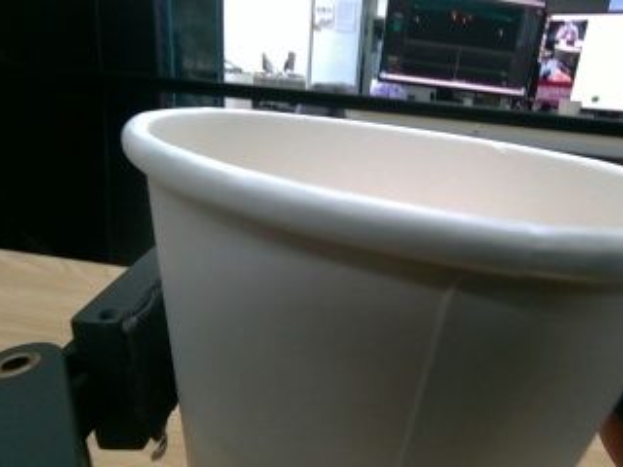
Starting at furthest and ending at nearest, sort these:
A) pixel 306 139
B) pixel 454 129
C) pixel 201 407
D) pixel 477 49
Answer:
1. pixel 477 49
2. pixel 454 129
3. pixel 306 139
4. pixel 201 407

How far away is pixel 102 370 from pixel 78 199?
5.010 feet

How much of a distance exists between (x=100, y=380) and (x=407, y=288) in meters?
0.053

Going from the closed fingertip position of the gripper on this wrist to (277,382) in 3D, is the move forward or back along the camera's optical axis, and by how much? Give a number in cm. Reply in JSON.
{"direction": "back", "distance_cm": 6.0}

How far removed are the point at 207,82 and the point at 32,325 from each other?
2.883 feet

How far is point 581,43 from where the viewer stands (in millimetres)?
1520

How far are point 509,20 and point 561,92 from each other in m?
0.348

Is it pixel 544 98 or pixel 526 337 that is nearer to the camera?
pixel 526 337

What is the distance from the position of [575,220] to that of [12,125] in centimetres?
151.1

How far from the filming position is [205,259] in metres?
0.051

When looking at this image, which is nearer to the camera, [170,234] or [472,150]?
[170,234]

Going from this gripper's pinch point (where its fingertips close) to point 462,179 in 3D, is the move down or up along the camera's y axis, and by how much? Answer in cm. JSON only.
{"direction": "up", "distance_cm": 2.1}

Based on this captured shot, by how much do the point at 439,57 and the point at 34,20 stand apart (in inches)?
51.83

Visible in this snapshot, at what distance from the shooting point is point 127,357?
0.218ft

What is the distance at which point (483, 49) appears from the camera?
1.594 metres

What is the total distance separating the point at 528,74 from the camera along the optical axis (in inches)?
63.52

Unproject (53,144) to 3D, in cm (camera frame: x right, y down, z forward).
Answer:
(-77.7, -26.8, 133.2)

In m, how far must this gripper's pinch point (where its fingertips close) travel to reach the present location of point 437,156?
0.032

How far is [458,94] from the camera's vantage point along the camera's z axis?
1651 mm

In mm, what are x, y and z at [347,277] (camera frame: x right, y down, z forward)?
(4, 4, 41)

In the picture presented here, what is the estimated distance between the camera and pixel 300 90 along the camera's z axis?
1.057 meters

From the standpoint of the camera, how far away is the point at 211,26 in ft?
5.554

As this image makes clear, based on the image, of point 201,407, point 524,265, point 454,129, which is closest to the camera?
point 524,265

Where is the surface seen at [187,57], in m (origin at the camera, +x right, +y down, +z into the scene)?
(-0.438, -0.629, 1.539)

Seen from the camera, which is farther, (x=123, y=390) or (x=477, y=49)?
(x=477, y=49)

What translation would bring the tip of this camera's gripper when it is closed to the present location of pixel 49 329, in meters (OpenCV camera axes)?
(-0.216, 0.067, 0.225)

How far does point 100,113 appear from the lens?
4.422 feet
